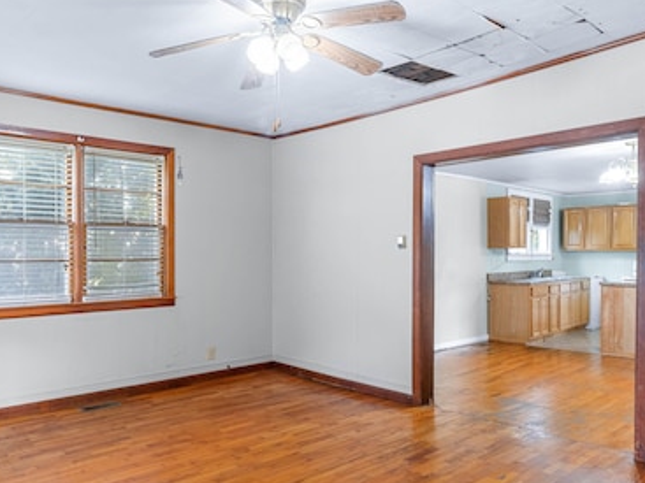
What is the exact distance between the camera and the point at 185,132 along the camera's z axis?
5439mm

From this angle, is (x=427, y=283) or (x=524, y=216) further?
(x=524, y=216)

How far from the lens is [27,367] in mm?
4224

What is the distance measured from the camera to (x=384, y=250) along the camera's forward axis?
203 inches

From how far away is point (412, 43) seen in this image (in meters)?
3.61

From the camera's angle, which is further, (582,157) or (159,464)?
(582,157)

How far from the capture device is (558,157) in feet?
22.9

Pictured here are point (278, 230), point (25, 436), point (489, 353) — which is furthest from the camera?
point (489, 353)

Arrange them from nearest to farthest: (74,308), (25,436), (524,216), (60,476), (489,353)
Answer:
(60,476), (25,436), (74,308), (489,353), (524,216)

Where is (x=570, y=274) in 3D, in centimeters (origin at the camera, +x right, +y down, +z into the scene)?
(448, 66, 1049)

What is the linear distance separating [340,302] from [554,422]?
2149 millimetres

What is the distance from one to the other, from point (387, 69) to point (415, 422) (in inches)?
106

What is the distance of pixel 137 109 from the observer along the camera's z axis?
16.3 ft

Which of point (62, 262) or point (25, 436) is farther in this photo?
point (62, 262)

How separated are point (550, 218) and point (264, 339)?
6.45 metres

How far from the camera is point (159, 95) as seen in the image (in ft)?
15.0

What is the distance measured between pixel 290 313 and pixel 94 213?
2.37 m

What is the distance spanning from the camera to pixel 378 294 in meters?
5.18

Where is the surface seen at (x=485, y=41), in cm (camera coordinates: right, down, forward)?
(100, -125, 365)

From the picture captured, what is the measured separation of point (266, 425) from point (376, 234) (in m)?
2.09

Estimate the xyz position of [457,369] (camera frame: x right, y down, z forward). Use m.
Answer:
(1.54, 1.51, 6.39)

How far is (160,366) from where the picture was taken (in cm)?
513

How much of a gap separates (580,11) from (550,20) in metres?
0.15
